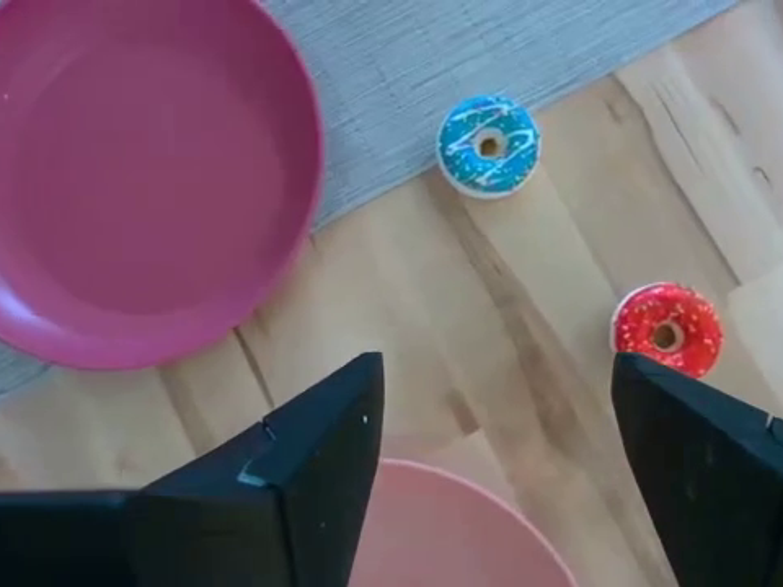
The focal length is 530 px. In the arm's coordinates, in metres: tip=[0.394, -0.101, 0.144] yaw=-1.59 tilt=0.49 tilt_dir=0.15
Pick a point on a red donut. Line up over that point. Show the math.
Red donut: pixel (666, 328)
Spot straight below the gripper: (508, 370)
Offset right in the image ~ 0.070 m
Offset up in the image ~ 0.018 m
Image right, in the arm's axes = (cos(yaw), sin(yaw)) = (cos(-1.59), sin(-1.59)) = (-0.019, -1.000)
Image up, in the arm's axes = (-sin(yaw), cos(yaw)) = (1.000, -0.019)
Move = offset right * image right + offset up * image up = 0.070 * (-0.019, -1.000) + 0.018 * (1.000, -0.019) = (0.017, -0.070) m
New position = tip + move = (0.394, -0.101) + (0.017, -0.070) = (0.411, -0.171) m
Distance to move = sqrt(0.017**2 + (-0.070)**2) = 0.072 m
Lined up to begin with (within 0.02 m)? 0.072 >= 0.02, so no
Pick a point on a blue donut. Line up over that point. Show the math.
Blue donut: pixel (488, 145)
Spot straight below the gripper: (508, 370)
Offset right in the image ~ -0.008 m
Offset up in the image ~ 0.104 m
Image right, in the arm's axes = (cos(yaw), sin(yaw)) = (cos(-1.59), sin(-1.59)) = (-0.019, -1.000)
Image up, in the arm's axes = (-sin(yaw), cos(yaw)) = (1.000, -0.019)
Move = offset right * image right + offset up * image up = -0.008 * (-0.019, -1.000) + 0.104 * (1.000, -0.019) = (0.104, 0.006) m
New position = tip + move = (0.394, -0.101) + (0.104, 0.006) = (0.498, -0.095) m
Distance to move = sqrt(0.104**2 + 0.006**2) = 0.104 m
Lined up to begin with (within 0.02 m)? 0.104 >= 0.02, so no
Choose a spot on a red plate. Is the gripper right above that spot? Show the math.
Red plate: pixel (129, 121)
Spot straight below the gripper: (508, 370)
Offset right in the image ~ -0.192 m
Offset up in the image ~ 0.125 m
Image right, in the arm's axes = (cos(yaw), sin(yaw)) = (cos(-1.59), sin(-1.59)) = (-0.019, -1.000)
Image up, in the arm's axes = (-sin(yaw), cos(yaw)) = (1.000, -0.019)
Move = offset right * image right + offset up * image up = -0.192 * (-0.019, -1.000) + 0.125 * (1.000, -0.019) = (0.129, 0.190) m
New position = tip + move = (0.394, -0.101) + (0.129, 0.190) = (0.523, 0.089) m
Distance to move = sqrt(0.129**2 + 0.190**2) = 0.230 m
Lined up (within 0.02 m)? 0.230 >= 0.02, so no
